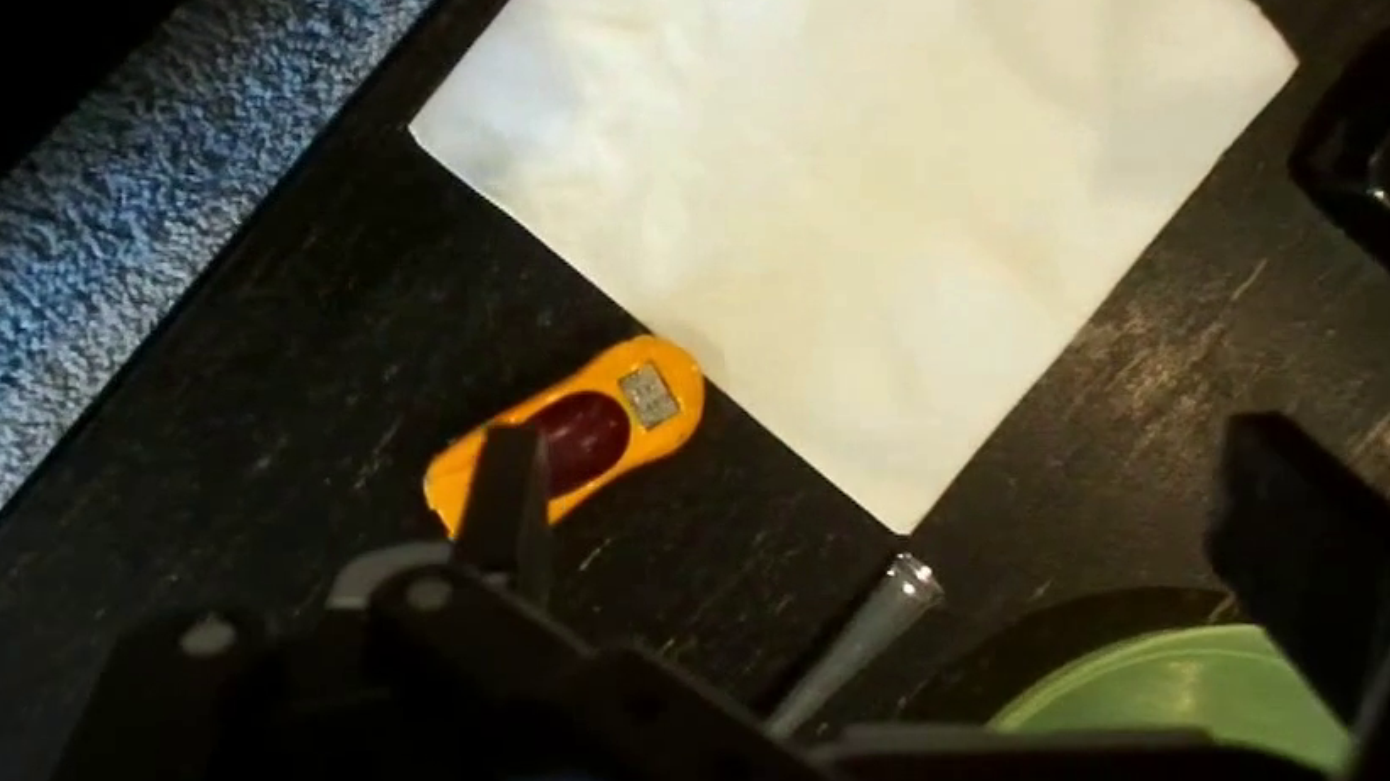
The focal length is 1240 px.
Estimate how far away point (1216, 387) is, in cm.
33.3
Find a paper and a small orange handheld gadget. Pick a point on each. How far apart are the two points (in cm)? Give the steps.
Paper: pixel (865, 80), depth ~ 31.2 cm
Small orange handheld gadget: pixel (617, 414), depth ~ 30.2 cm
Offset across the image ~ 10.4 cm
Depth offset = 31.2 - 30.2 = 1.0 cm
Straight-line distance = sqrt(offset across the image**2 + depth offset**2) = sqrt(10.4**2 + 1.0**2) = 10.4 cm
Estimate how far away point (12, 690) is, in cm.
31.2
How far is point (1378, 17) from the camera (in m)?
0.325
